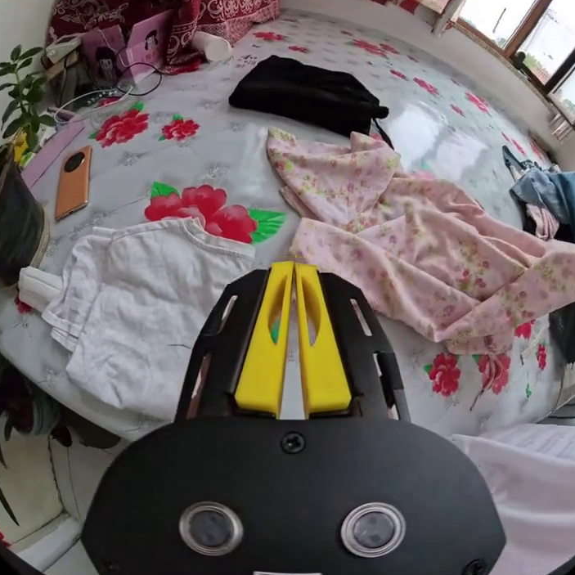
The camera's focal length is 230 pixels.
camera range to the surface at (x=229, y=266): 12.4in
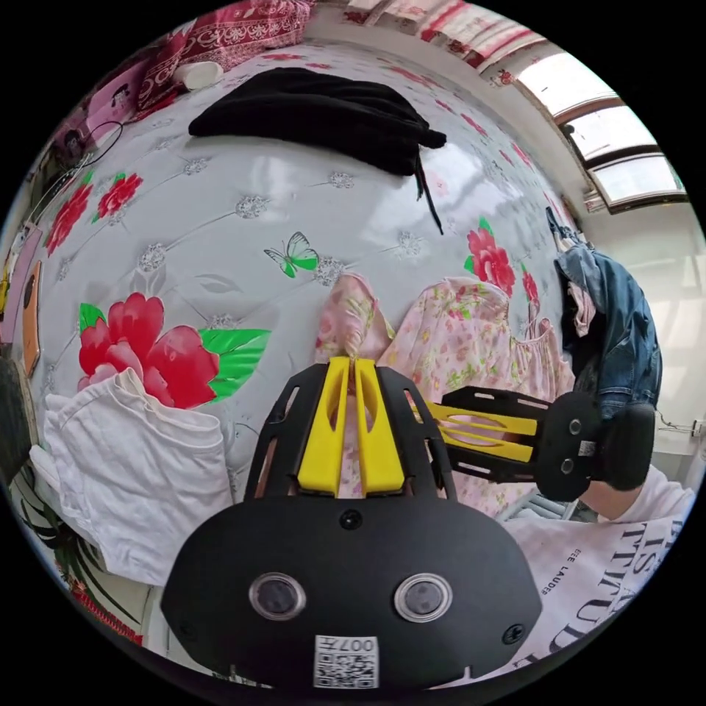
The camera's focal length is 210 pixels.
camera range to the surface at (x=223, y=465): 6.0in
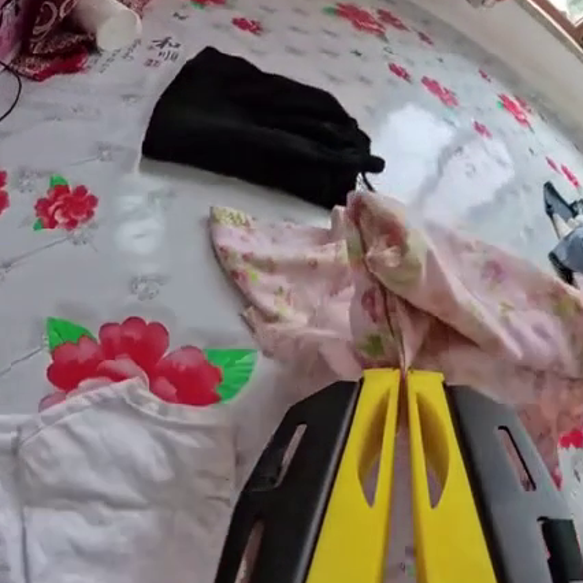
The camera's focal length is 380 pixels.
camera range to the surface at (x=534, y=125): 58.9in
